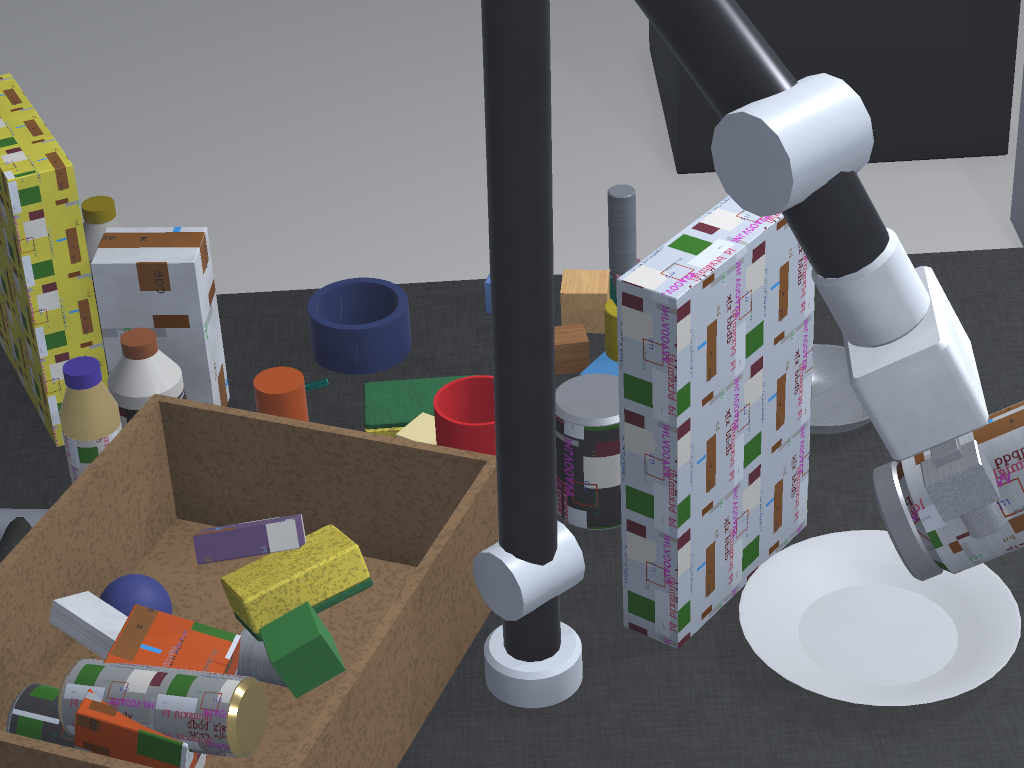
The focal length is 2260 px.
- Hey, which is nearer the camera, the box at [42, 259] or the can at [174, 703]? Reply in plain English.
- The can, I think.
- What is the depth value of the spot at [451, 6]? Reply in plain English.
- Roughly 4.23 m from the viewpoint.
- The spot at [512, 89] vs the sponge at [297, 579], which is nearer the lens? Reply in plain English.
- Going with the spot at [512, 89].
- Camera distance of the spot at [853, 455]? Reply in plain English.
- Approximately 1.91 m.
